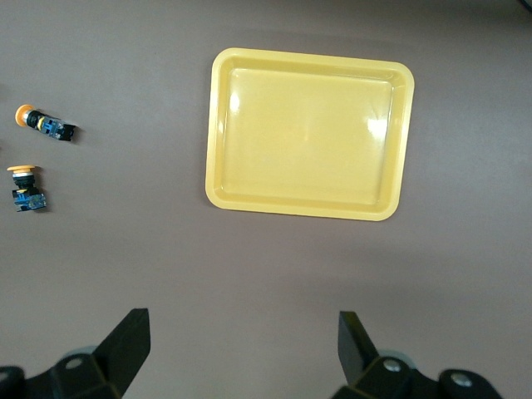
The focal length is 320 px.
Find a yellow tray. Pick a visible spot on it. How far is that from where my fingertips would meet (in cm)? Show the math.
Where the fingertips would meet: at (246, 317), depth ≈ 16.4 cm
Yellow tray: at (307, 56), depth ≈ 52.4 cm
Ahead = object depth - fingertip depth = 52.4 - 16.4 = 36.0 cm
Right of the fingertips ≈ 7.5 cm
Down from the fingertips ≈ -29.6 cm
Straight-line distance = √(ahead² + right² + down²) = √(36.0² + 7.5² + (-29.6)²) = 47.2 cm
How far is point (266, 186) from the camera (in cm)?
57.5
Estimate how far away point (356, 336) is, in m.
0.122
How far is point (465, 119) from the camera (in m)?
0.559
